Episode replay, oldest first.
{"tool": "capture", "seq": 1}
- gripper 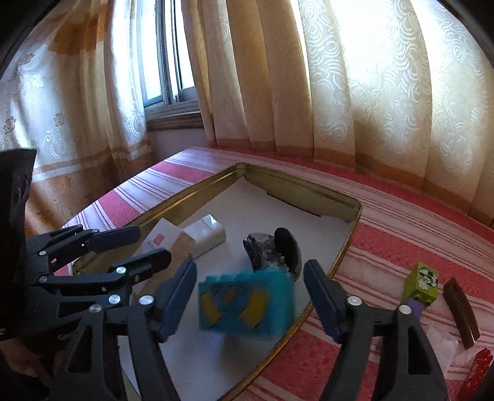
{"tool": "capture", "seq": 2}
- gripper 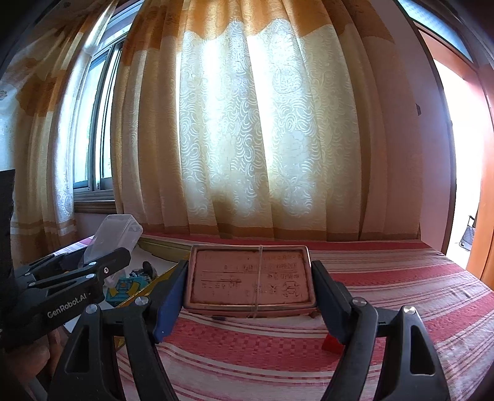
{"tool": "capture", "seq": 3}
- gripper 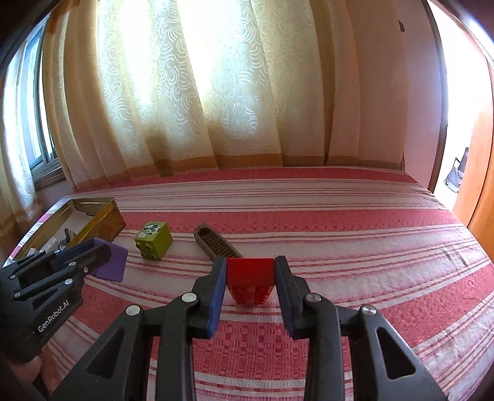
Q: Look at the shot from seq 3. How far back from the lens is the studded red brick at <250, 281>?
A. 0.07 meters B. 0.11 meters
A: B.
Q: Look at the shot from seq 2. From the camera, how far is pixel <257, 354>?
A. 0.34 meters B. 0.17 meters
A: B.
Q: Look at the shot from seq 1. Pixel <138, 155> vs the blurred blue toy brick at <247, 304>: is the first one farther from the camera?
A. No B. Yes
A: B.
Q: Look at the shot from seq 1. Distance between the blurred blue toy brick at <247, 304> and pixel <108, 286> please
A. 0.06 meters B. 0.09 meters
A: B.
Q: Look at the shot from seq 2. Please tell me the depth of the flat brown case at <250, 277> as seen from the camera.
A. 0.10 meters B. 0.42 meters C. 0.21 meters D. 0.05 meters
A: A.
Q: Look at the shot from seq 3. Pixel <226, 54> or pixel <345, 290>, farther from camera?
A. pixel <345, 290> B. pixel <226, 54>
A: B.
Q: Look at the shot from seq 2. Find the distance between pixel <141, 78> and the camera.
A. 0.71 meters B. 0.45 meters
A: B.
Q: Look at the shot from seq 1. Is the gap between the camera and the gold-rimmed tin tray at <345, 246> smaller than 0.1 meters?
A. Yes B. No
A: B.
